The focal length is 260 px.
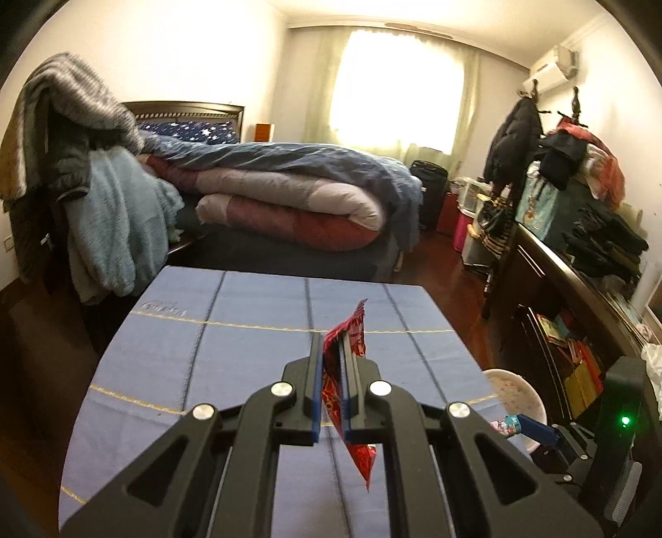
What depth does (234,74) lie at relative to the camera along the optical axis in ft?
6.655

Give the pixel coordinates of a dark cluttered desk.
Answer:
[579, 282]

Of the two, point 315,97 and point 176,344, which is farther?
point 315,97

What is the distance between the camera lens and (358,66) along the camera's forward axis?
2.347 m

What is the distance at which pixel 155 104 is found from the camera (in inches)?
53.87

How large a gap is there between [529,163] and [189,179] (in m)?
1.713

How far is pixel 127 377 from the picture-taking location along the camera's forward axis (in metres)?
0.227

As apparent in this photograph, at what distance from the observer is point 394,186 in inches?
21.12

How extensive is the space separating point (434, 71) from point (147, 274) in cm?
333.9

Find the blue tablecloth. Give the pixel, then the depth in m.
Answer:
(248,352), 0.321 m

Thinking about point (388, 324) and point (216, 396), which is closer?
point (216, 396)

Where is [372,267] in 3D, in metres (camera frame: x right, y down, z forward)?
(0.099, -0.019, 0.610)

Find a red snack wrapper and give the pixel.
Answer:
(357, 329)

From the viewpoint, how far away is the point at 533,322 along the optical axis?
0.788 meters

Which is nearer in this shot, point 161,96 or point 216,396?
point 216,396

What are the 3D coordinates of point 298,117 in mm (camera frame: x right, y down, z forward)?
(-444, -2089, 2885)

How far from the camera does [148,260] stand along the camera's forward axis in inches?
19.84

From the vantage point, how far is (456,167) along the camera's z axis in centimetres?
255.3

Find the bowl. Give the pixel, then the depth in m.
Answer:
(517, 393), 0.431 m

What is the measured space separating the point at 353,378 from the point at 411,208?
1.776 feet

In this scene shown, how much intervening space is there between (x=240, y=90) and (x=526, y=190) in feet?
9.749
